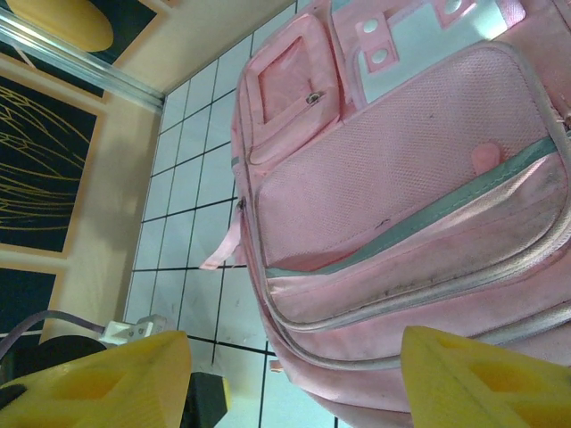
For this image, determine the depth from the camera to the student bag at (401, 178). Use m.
0.230m

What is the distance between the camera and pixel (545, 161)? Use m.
0.174m

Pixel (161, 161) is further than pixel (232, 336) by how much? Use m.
0.284m

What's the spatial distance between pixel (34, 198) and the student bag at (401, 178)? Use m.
0.710m

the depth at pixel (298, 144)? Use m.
0.315m

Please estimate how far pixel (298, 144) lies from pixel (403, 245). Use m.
0.144m

